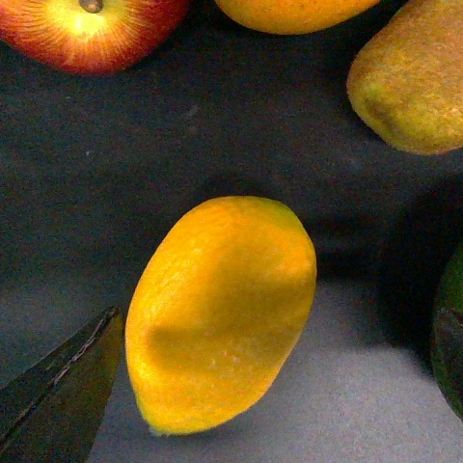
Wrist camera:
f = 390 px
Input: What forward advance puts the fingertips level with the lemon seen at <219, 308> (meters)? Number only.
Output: 0.008
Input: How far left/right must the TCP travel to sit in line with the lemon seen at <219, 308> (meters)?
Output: left: 0.015
